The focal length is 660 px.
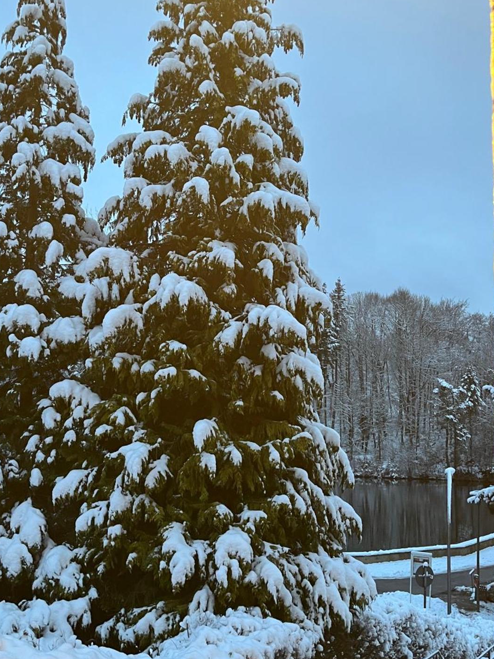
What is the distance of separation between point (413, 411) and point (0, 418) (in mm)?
69312

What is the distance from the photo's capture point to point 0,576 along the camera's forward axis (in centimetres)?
945

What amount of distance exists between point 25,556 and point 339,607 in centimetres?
447

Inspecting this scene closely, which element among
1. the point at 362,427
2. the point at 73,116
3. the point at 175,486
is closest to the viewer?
the point at 175,486

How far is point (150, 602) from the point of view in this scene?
28.1ft

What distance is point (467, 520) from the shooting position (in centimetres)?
4809

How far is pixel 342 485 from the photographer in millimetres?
10439

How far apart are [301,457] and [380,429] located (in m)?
66.4

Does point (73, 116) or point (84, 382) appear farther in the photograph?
point (73, 116)

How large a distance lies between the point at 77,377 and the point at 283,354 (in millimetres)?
3589

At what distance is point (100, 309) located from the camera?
10.5m

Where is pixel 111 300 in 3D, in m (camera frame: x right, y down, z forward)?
(-2.14, -0.46, 10.39)

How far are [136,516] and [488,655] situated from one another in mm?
11822

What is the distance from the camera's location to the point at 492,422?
59241 millimetres

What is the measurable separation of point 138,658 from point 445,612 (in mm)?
19278

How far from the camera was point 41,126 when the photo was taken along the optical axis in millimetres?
12679

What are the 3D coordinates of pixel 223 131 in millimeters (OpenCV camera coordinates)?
(-375, -3153, 10502)

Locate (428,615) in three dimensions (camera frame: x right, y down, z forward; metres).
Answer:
(3.68, 5.79, 13.46)

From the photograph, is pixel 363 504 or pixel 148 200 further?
pixel 363 504

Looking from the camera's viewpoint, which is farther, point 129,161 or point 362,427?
point 362,427

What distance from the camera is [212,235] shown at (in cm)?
1030

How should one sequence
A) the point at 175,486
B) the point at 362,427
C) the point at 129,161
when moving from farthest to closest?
the point at 362,427, the point at 129,161, the point at 175,486

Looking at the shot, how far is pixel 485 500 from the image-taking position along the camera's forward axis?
87.5 ft
